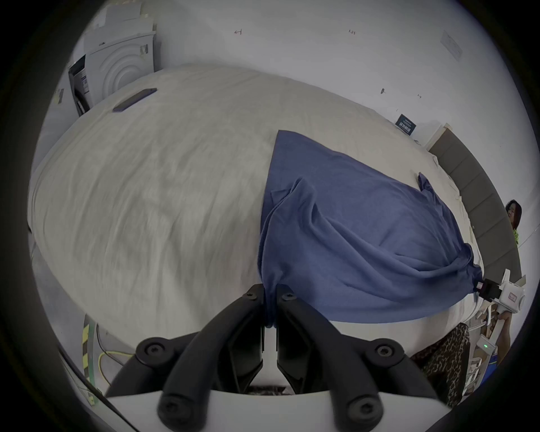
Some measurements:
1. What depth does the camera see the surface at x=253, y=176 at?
Approx. 0.215 metres.
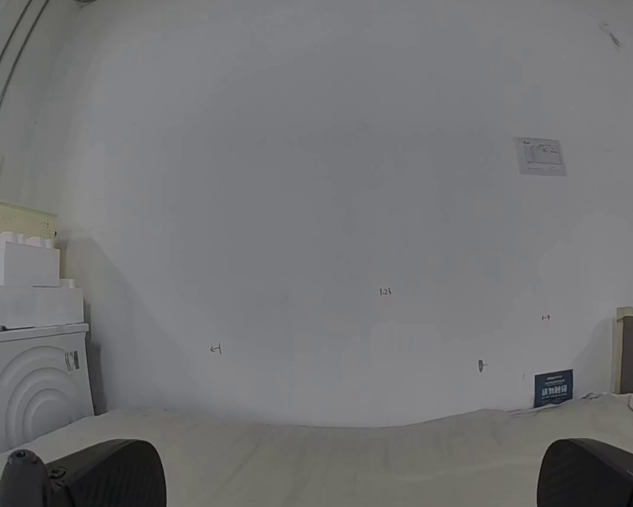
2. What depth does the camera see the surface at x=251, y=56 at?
Approx. 1.369 metres.
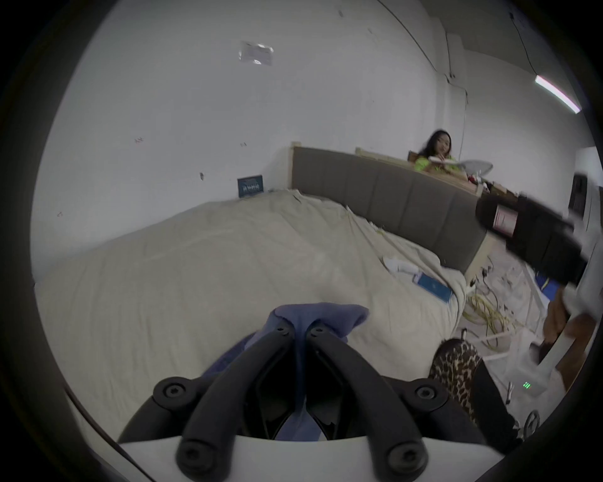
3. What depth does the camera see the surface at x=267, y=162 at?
Approx. 1.115 metres.
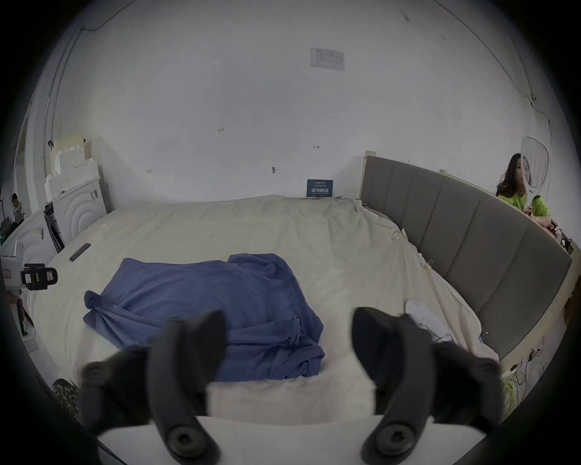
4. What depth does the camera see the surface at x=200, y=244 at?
Approx. 0.582 metres.
